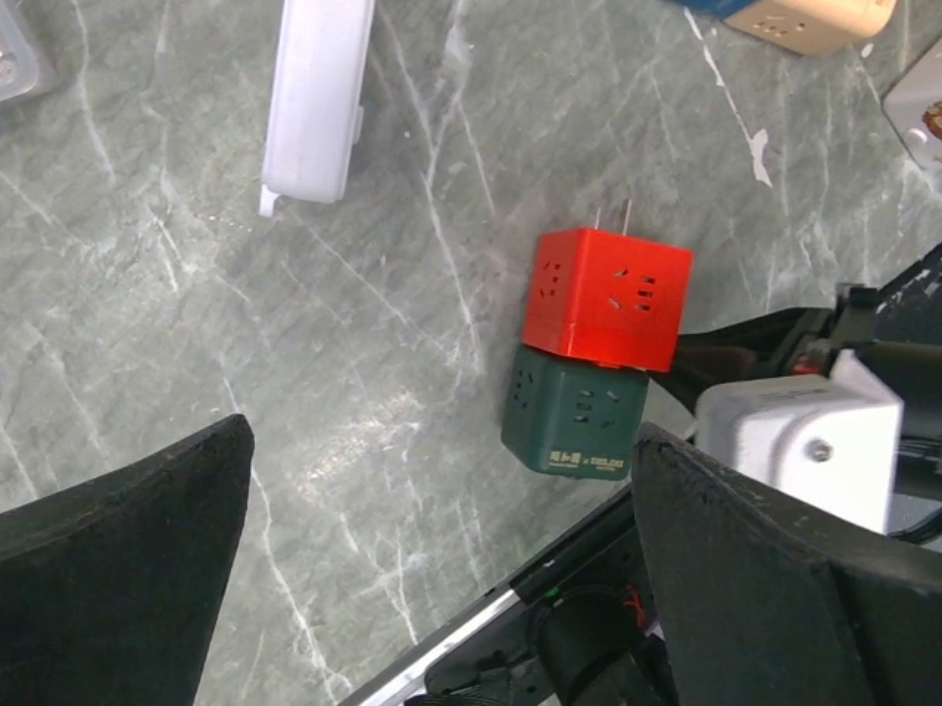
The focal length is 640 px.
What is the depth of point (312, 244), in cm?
31.5
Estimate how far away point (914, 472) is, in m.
0.218
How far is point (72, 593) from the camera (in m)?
0.081
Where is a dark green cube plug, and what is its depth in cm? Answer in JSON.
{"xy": [576, 400], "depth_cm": 30.5}
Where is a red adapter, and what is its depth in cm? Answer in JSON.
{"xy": [610, 278], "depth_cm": 29.1}
